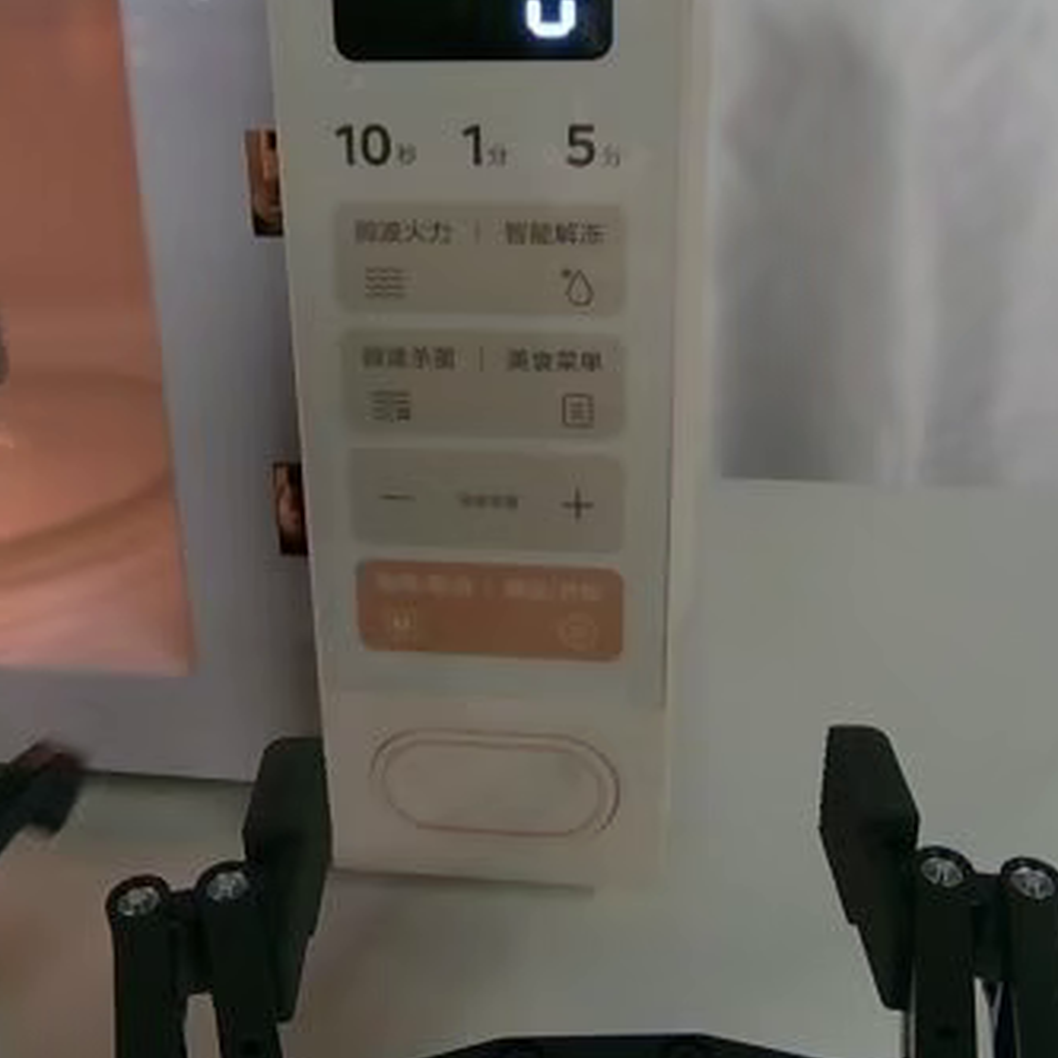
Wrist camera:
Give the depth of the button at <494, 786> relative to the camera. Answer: 29.5 centimetres
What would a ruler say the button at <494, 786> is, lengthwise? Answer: 5.8 centimetres
